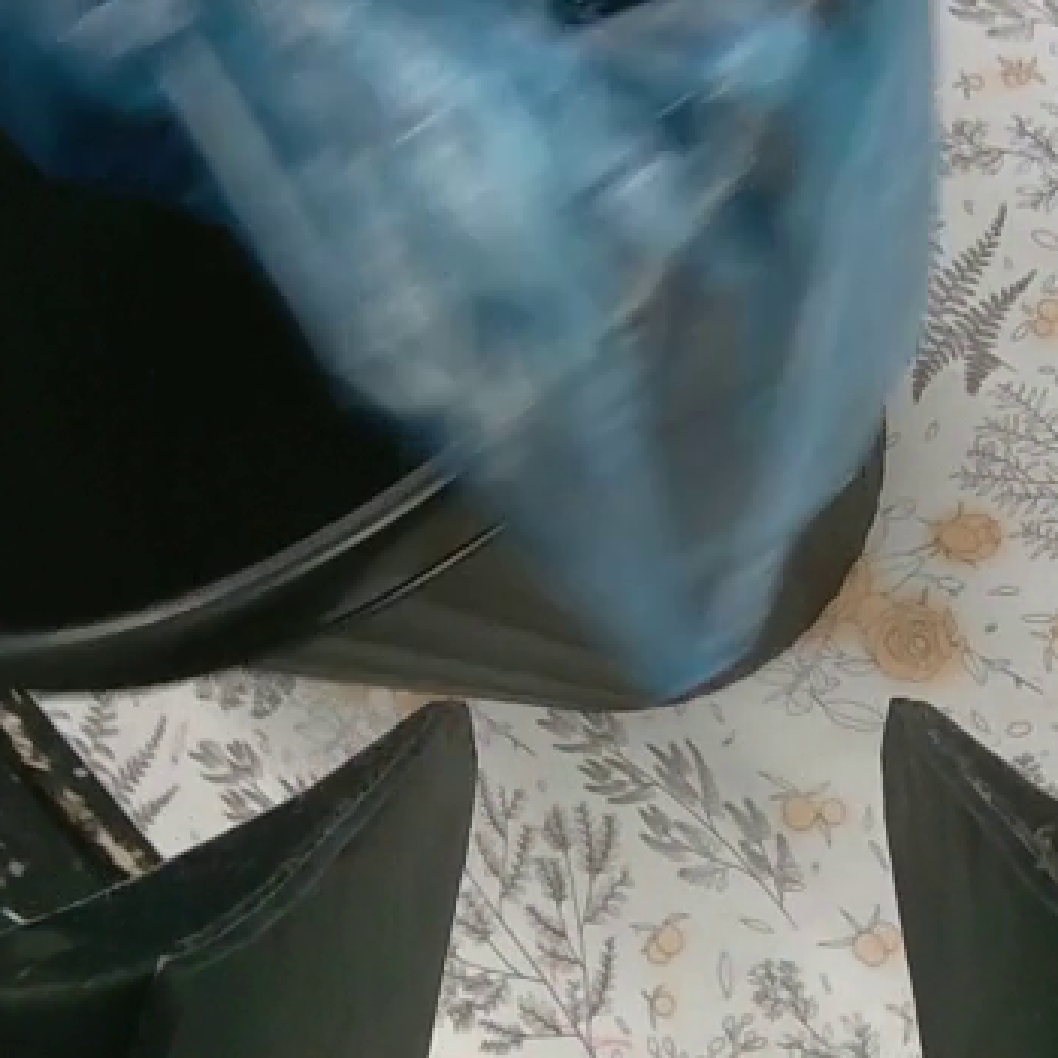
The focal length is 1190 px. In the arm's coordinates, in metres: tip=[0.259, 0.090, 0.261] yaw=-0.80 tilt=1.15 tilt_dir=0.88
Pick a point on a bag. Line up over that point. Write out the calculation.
Bag: at (560, 116)
Where the gripper would land: (873, 832)
Gap right in the image ≈ -0.004 m
Gap up in the image ≈ 0.066 m
Image right, in the arm's axes = (cos(yaw), sin(yaw)) = (cos(-0.80), sin(-0.80)) = (0.697, -0.717)
Image up, in the arm's axes = (-sin(yaw), cos(yaw)) = (0.717, 0.697)
Move = gap right × image right + gap up × image up = -0.004 × (0.697, -0.717) + 0.066 × (0.717, 0.697) = (0.045, 0.049) m
Goal = tip + move = (0.259, 0.090) + (0.045, 0.049) = (0.304, 0.139) m
Distance to move = √(0.045² + 0.049²) = 0.067 m
Lined up to begin with (within 0.02 m)? 0.067 ≥ 0.02, so no
